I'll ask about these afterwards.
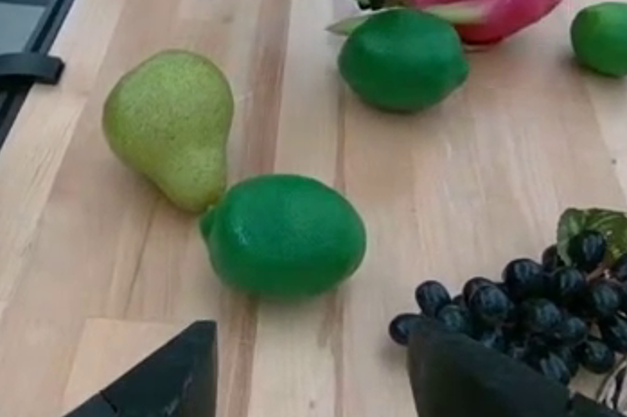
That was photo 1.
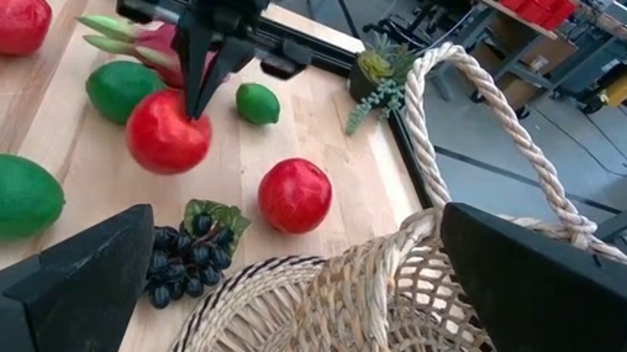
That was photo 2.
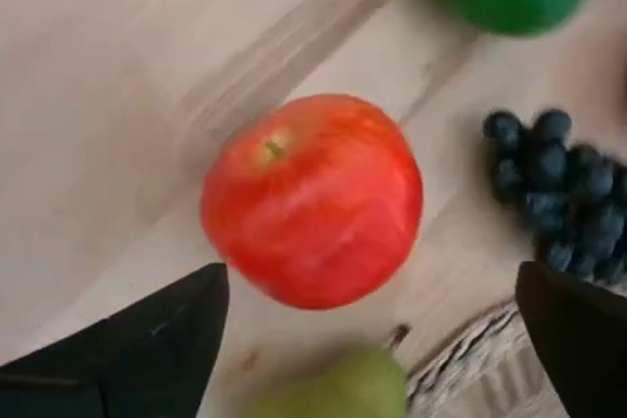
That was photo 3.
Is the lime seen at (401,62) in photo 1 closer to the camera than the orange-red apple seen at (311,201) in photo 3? No
